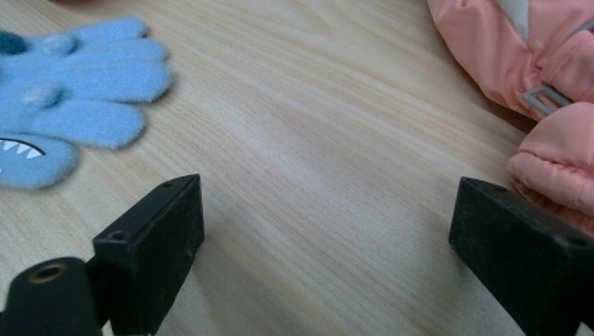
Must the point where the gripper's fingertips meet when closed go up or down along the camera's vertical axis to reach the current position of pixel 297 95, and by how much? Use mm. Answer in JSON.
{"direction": "up", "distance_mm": 37}

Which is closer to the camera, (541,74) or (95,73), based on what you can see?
(541,74)

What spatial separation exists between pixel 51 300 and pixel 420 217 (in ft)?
0.326

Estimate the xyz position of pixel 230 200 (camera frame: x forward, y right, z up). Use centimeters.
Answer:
(10.7, -2.3, -1.2)

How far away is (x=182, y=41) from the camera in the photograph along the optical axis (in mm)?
148

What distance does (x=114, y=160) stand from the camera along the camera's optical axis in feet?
0.379

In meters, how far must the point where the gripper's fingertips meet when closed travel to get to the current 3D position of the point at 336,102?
0.039

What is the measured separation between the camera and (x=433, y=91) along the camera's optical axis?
0.435 ft

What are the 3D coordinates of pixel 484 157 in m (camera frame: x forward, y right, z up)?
(0.116, 0.072, 0.004)

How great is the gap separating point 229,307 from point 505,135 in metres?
0.121

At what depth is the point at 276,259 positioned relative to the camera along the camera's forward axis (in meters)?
0.098

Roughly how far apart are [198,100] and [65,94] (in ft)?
0.174

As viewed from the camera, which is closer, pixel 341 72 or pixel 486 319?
pixel 486 319

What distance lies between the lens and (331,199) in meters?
0.108

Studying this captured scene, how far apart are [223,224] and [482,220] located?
3.00 inches

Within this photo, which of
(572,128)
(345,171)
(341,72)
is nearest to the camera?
(572,128)

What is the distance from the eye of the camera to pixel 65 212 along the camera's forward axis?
10.5 centimetres

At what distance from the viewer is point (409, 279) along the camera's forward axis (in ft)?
0.311

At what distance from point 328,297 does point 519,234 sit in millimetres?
53

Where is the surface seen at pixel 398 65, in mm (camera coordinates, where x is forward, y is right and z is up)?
(140, 47, 48)

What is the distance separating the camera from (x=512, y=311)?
65 mm

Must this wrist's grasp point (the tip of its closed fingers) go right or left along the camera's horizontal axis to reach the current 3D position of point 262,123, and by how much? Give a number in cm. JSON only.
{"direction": "left", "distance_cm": 2.3}

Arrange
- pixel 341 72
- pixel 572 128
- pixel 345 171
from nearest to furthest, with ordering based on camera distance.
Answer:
pixel 572 128 < pixel 345 171 < pixel 341 72

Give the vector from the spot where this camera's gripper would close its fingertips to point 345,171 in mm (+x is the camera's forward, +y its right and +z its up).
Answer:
(1, 9, 5)

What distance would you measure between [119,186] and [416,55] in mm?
140

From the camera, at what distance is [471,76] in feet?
0.415
